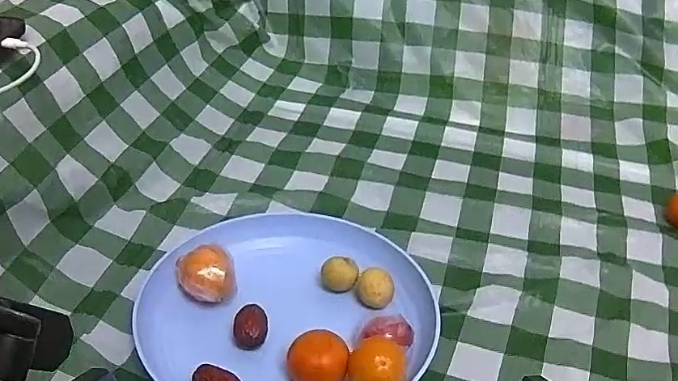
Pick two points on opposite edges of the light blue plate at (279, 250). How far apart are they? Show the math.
Physical size ≈ 19.5 cm
Opposite edges: (133, 325), (439, 325)
Apparent size = 439 − 133 = 306 px
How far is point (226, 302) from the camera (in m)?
0.412
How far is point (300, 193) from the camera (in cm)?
52.0
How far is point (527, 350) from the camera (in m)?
0.384
